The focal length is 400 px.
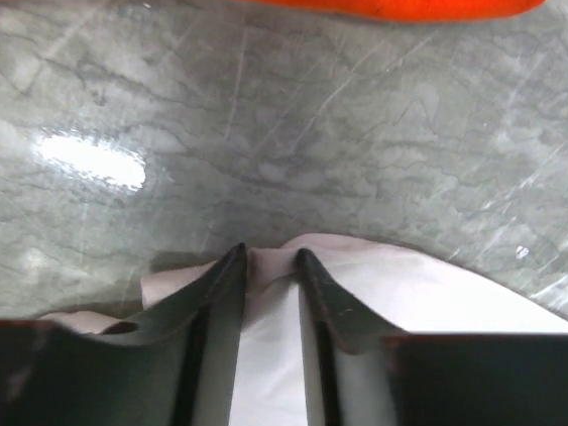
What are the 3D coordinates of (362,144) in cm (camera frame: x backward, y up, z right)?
(-14.6, 2.5, 2.9)

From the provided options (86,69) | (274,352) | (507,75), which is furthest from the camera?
(274,352)

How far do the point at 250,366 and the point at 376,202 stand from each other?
94mm

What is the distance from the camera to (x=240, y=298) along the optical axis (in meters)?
0.136

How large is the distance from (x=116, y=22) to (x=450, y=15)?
9.5cm

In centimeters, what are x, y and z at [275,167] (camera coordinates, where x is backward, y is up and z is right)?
(-14.3, 1.7, -0.3)

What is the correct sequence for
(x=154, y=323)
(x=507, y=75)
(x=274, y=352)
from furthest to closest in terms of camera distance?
(x=274, y=352) → (x=507, y=75) → (x=154, y=323)

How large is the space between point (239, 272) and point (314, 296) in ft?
0.128

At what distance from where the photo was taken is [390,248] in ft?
0.545

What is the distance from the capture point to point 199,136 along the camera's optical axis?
134mm

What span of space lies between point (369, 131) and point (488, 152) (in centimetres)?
5.3

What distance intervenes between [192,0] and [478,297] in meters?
0.174

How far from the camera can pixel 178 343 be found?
0.064m

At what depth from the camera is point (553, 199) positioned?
173mm

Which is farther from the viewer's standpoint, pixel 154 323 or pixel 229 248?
pixel 229 248

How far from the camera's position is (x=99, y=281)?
15.0 cm

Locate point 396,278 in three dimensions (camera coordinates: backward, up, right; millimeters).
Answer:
(-173, -29, 50)

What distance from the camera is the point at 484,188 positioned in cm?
16.4

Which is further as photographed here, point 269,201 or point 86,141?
point 269,201

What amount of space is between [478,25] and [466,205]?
70 mm

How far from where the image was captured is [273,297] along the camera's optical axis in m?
0.166

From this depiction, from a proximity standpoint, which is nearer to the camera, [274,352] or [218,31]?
[218,31]

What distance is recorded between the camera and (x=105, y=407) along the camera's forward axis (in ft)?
0.152
